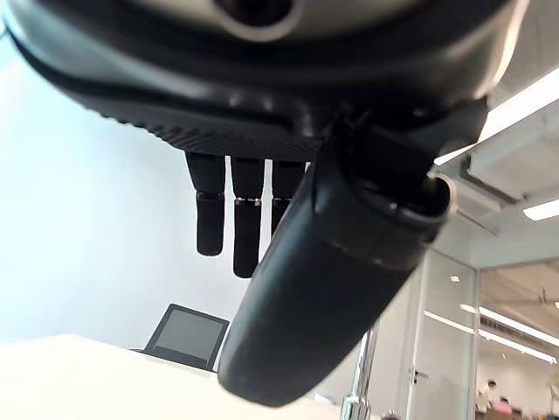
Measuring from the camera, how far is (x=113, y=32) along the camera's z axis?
4.3 cm

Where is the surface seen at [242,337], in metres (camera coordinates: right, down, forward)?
(-0.014, 0.034, 0.078)

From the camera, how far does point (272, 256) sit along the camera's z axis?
0.226 ft

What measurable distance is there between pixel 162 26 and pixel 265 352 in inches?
3.07

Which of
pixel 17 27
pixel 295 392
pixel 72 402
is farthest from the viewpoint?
pixel 72 402

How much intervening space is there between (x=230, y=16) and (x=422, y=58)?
32 mm

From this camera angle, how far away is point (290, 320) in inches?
2.72

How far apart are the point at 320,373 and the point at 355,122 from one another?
6.9 cm

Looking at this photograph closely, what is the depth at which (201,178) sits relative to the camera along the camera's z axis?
0.13 m

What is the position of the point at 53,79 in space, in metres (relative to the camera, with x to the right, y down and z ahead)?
(-0.046, -0.027, 0.051)

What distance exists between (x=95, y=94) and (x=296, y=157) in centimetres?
6.2

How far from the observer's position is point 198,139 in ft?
0.26

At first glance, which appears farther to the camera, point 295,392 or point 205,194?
point 205,194

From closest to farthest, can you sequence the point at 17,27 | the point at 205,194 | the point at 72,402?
the point at 17,27 → the point at 205,194 → the point at 72,402

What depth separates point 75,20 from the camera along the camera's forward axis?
0.137 feet

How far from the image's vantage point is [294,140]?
6.3cm

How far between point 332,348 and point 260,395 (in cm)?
3.5

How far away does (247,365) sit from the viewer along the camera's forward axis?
0.08 meters

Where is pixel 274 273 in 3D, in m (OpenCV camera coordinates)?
(-0.004, 0.013, 0.066)

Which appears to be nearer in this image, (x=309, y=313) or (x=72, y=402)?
(x=309, y=313)

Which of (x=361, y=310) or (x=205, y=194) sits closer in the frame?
(x=361, y=310)

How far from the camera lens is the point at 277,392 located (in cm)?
8.5
